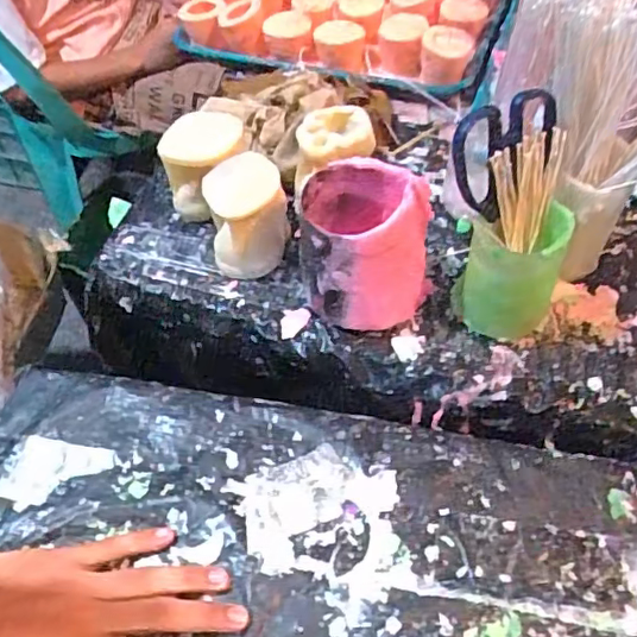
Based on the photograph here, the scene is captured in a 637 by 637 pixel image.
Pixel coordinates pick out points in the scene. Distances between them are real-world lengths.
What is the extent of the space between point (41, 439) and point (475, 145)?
451 mm

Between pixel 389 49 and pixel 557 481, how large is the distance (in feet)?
1.649

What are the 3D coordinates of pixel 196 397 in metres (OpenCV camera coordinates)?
(-0.092, 0.060, 0.505)

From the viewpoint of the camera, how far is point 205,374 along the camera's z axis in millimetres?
592

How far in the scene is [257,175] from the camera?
53.5 centimetres

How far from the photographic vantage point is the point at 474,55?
0.700 metres

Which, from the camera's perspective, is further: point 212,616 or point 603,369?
point 603,369

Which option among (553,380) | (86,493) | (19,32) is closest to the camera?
(86,493)

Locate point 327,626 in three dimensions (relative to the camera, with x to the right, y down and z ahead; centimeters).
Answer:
(0.6, 19.2, 41.6)

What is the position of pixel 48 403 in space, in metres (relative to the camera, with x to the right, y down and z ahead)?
(-0.206, 0.065, 0.508)

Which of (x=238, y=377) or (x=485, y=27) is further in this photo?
(x=485, y=27)

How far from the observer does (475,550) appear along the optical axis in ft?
1.439

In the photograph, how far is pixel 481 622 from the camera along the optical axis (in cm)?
41.1

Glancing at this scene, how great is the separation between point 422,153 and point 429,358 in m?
0.239

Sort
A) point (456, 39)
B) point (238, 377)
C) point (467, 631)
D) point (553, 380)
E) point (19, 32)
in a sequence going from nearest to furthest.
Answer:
1. point (467, 631)
2. point (553, 380)
3. point (238, 377)
4. point (456, 39)
5. point (19, 32)

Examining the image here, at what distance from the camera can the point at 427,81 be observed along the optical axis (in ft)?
2.272

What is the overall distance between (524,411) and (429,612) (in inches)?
6.68

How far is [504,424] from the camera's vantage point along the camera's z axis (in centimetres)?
51.4

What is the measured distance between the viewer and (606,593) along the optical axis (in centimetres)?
42.0

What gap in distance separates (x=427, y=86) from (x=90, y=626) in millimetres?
576

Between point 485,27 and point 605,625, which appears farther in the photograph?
point 485,27

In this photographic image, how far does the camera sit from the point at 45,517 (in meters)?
0.456

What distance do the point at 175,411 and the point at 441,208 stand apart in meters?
0.307
